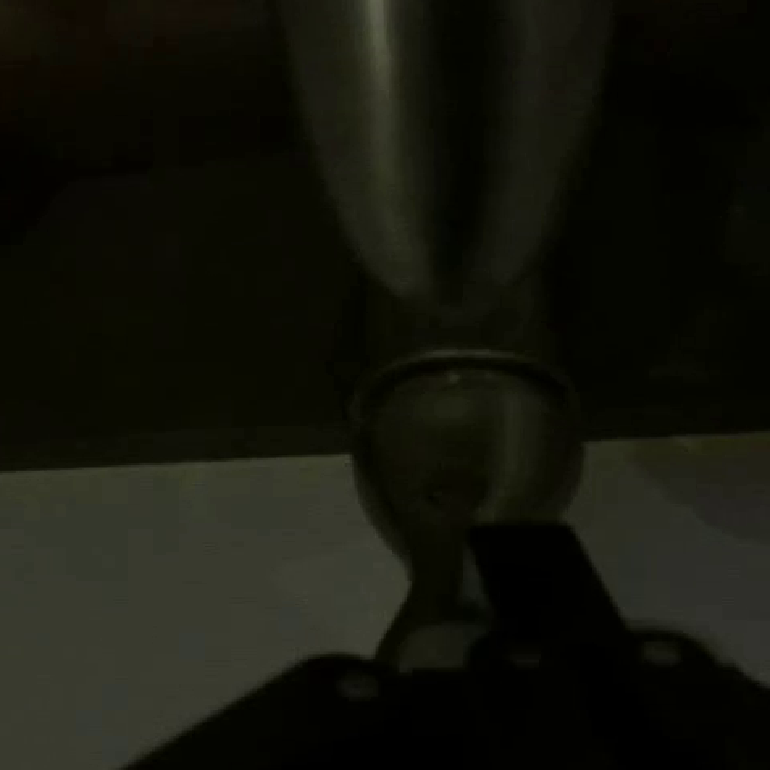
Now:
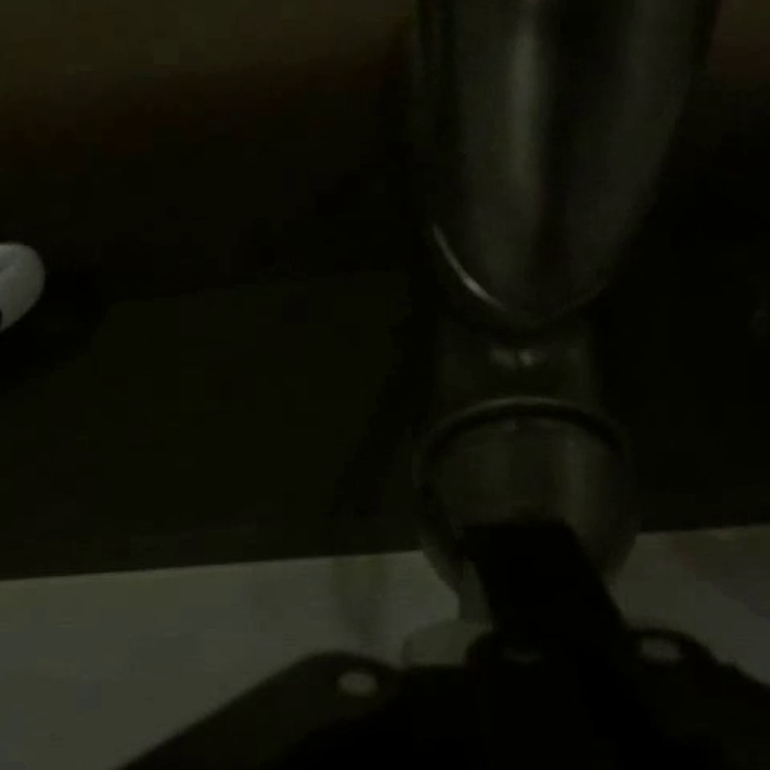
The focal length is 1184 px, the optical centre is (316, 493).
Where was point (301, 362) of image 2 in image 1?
[261, 249]
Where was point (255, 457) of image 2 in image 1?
[214, 352]
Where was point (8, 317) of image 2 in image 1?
out of view
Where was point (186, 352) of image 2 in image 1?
[142, 236]
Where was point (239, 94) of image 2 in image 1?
out of view
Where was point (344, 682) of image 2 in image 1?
on the gripper
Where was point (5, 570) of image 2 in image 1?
out of view
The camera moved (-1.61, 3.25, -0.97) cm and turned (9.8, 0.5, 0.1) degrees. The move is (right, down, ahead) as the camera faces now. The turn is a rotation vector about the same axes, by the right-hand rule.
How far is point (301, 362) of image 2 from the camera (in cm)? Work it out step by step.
In image 1: (261, 249)
Lens distortion: small
With the camera's turn undone = (261, 249) rotated by (-9.8, -0.5, -0.1) degrees = (252, 455)
Parallax in y = 455 − 362 = 93 px
Pixels from centre = 455 − 493 = -38 px
Depth = (focal length × move down − pixels from centre × move ahead) ÷ parallax = (1184 × 3.25 − (-38) × (-0.97)) ÷ 93 = (3848 − 36.86) ÷ 93 = 3811.14 ÷ 93 = 41.0 cm
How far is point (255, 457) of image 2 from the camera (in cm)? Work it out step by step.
In image 1: (214, 352)
Lens distortion: small
With the camera's turn undone = (214, 352) rotated by (-9.8, -0.5, -0.1) degrees = (204, 555)
Parallax in y = 555 − 457 = 98 px
Pixels from centre = 555 − 493 = 62 px
Depth = (focal length × move down − pixels from centre × move ahead) ÷ parallax = (1184 × 3.25 − 62 × (-0.97)) ÷ 98 = (3848 − (-60.14)) ÷ 98 = 3908.14 ÷ 98 = 39.9 cm
